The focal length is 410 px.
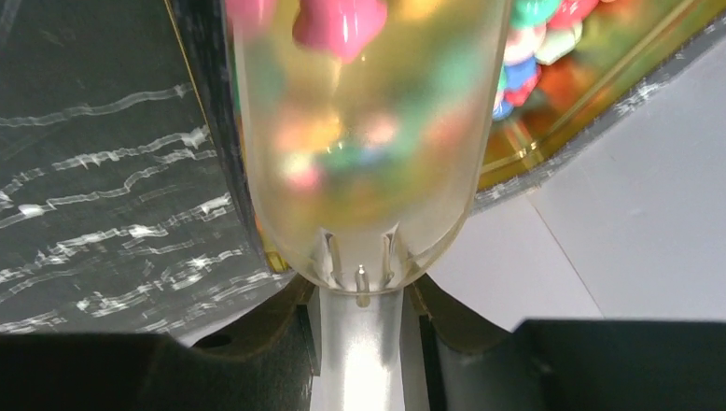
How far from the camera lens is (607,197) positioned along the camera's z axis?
55.2 cm

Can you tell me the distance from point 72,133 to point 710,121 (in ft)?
1.74

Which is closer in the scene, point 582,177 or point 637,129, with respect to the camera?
point 637,129

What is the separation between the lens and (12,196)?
147mm

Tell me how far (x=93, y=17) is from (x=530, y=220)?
0.68m

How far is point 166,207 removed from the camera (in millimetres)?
203

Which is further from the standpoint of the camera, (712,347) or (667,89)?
(667,89)

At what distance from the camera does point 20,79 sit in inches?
4.28

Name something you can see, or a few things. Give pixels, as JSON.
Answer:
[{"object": "clear scoop", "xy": [363, 168]}]

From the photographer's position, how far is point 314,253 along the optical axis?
4.32 inches

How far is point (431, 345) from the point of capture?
0.07 m

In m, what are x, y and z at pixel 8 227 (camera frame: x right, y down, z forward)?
(-0.142, 0.009, 0.162)

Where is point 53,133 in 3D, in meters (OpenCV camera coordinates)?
(-0.099, -0.023, 0.129)

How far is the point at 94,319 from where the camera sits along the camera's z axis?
1.003 feet

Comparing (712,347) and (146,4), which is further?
(146,4)

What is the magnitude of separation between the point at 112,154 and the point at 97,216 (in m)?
0.05

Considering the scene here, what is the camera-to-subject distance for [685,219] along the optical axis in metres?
0.46

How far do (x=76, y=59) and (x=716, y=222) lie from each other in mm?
567
